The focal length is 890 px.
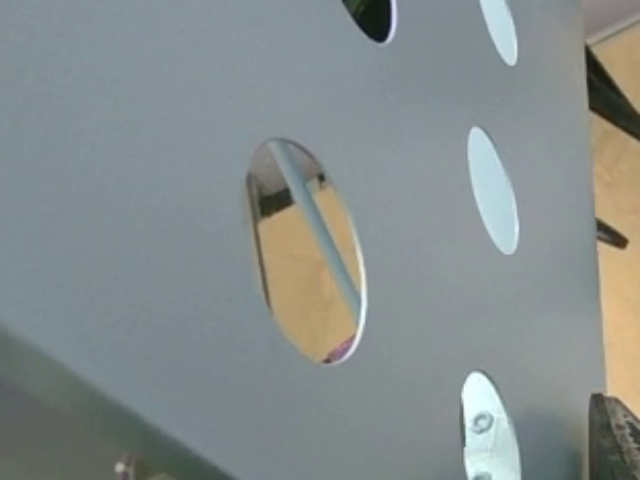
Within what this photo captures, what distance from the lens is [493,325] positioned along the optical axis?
11.9cm

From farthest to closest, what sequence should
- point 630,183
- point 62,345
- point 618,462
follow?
point 630,183
point 618,462
point 62,345

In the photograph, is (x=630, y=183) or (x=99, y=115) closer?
(x=99, y=115)

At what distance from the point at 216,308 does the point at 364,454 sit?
0.021 m

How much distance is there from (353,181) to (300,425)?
3.3cm

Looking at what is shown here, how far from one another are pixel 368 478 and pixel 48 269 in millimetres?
35

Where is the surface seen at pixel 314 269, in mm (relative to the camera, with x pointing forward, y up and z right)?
(869, -29, -1)

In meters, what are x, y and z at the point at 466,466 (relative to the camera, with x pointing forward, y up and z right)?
(0.098, -0.025, 0.016)

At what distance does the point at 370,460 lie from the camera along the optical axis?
81mm

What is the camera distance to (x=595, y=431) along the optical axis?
0.125 meters

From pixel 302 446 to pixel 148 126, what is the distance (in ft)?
0.089

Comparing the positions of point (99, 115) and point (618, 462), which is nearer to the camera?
point (99, 115)

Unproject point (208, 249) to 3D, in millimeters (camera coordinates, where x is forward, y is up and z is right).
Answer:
(71, -1, -8)

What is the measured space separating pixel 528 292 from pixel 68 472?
80.4 cm

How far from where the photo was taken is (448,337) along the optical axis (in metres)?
0.105

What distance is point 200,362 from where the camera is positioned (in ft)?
0.218

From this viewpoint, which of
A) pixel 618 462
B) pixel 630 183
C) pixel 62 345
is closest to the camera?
pixel 62 345

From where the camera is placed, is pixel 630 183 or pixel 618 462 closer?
pixel 618 462

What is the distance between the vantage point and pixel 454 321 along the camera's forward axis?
0.108 meters

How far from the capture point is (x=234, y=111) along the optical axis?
0.265 ft

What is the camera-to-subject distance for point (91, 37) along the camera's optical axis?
0.224 ft

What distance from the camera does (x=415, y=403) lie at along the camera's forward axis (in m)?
0.092

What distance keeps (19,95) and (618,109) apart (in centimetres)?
29.5
